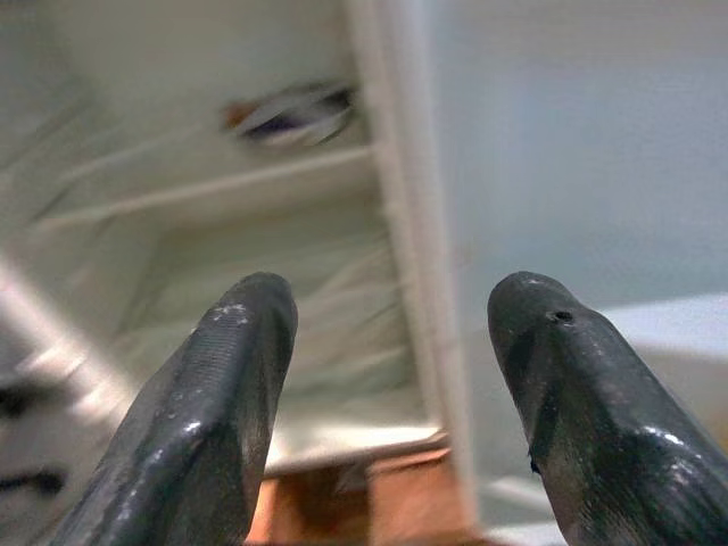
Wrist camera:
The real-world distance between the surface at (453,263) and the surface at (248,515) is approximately 22.0 centimetres.
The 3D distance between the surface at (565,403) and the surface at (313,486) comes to 87.7 centimetres.
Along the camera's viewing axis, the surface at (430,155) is 23.3 centimetres out.
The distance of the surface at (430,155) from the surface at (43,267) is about 46.0 centimetres.
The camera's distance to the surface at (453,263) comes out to 27.6 centimetres.
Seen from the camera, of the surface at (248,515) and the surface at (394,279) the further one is the surface at (394,279).
